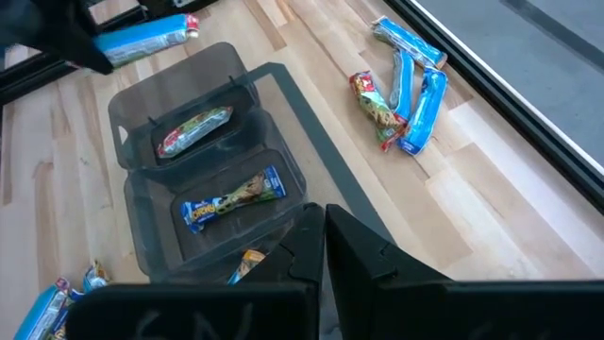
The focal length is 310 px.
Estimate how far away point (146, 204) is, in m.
0.406
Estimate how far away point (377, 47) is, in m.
0.485
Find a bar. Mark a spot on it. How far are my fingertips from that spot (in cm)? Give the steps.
Where the fingertips would meet: pixel (330, 220), depth ≈ 10.9 cm
Bar: pixel (142, 41), depth ≈ 29.1 cm
Ahead = object depth - fingertip depth = 29.1 - 10.9 = 18.2 cm
Right of the fingertips ≈ -16.1 cm
Down from the fingertips ≈ -13.9 cm
Total distance = √(ahead² + right² + down²) = √(18.2² + (-16.1)² + (-13.9)²) = 28.0 cm
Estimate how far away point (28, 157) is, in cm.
52.5
